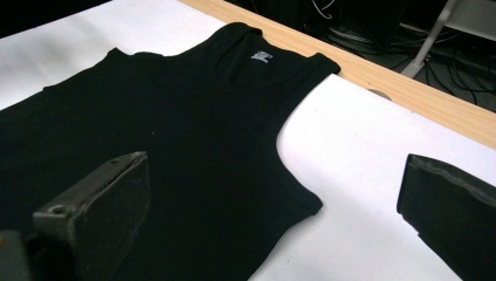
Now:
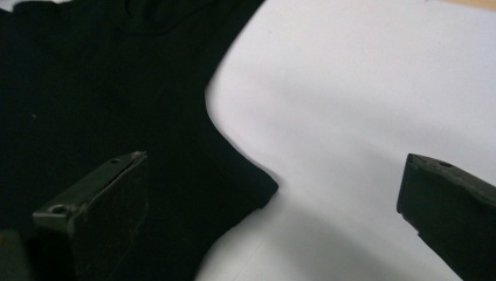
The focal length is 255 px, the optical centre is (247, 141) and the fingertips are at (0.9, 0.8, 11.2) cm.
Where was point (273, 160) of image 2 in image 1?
[316, 190]
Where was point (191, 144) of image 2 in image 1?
[267, 171]
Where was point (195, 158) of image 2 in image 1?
[271, 180]
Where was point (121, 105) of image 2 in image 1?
[218, 138]
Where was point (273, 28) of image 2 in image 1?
[318, 108]
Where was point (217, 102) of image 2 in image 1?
[283, 149]
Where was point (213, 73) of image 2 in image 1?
[280, 130]
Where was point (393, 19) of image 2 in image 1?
[392, 120]
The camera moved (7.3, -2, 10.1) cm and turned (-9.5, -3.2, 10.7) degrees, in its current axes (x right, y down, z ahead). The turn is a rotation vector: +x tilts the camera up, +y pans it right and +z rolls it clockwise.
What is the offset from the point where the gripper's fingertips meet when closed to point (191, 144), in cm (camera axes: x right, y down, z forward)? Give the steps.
In image 1: (267, 171)
Lens distortion: small
Without the rotation = (267, 171) rotated by (9.5, 3.2, -10.7) degrees = (283, 123)
Shift in x = 283 - 191 = 92 px
Pixels from centre = 283 - 247 = 36 px
Depth = (focal length * move right - pixels from centre * move ahead) / shift = (255 * 7.3 - 36 * 10.1) / 92 = (1861.5 - 363.6) / 92 = 1497.9 / 92 = 16.3 cm
Right of the camera = (x - centre x) * depth / focal length = (191 - 247) * 16.3 / 255 = -3.6 cm
Down from the camera = (y - centre y) * depth / focal length = (144 - 141) * 16.3 / 255 = 0.2 cm
From the fingertips = (right, down, depth) - fingertips = (-3.6, 0.2, 16.3) - (0.9, 0.8, 11.2) = (-4.5, -0.6, 5.1) cm
Between the fingers? no
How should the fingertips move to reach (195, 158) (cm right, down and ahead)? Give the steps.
In image 1: (271, 180)
Lens distortion: small
Without the rotation = (271, 180) rotated by (9.5, 3.2, -10.7) degrees = (288, 131)
Shift in x = 288 - 195 = 93 px
Pixels from centre = 288 - 247 = 41 px
Depth = (focal length * move right - pixels from centre * move ahead) / shift = (255 * 7.3 - 41 * 10.1) / 93 = (1861.5 - 414.1) / 93 = 1447.4 / 93 = 15.6 cm
Right of the camera = (x - centre x) * depth / focal length = (195 - 247) * 15.6 / 255 = -3.2 cm
Down from the camera = (y - centre y) * depth / focal length = (158 - 141) * 15.6 / 255 = 1.0 cm
From the fingertips = (right, down, depth) - fingertips = (-3.2, 1.0, 15.6) - (0.9, 0.8, 11.2) = (-4.1, 0.2, 4.4) cm
Between the fingers? no
